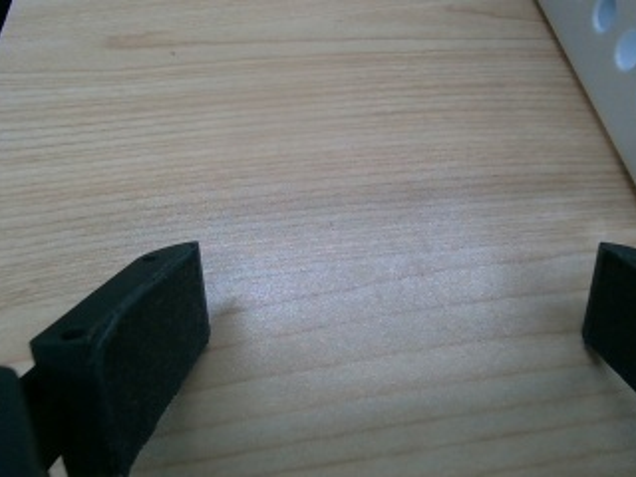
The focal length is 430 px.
**Question:** what depth is the point at (130, 320) at
Answer in millimeters. Format: JSON
**Answer:** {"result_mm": 67}

**Question:** please estimate depth for the point at (571, 346)
Answer in millimeters. Format: JSON
**Answer:** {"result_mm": 106}

**Question:** Based on this photo, what's the distance between the point at (130, 320) and the point at (336, 448)? Answer in millimeters. Format: JSON
**Answer:** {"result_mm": 57}

**Question:** Can you measure the point at (207, 185) to the point at (84, 458)? Answer in millimeters. Format: JSON
**Answer:** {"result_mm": 82}

**Question:** Of the point at (207, 185) and the point at (336, 448), which sits deeper in the scene? Format: JSON
**Answer:** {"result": "point at (207, 185)"}

**Question:** Which lies at the greater depth: the point at (503, 440) or the point at (84, 458)? Format: JSON
**Answer:** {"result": "point at (503, 440)"}

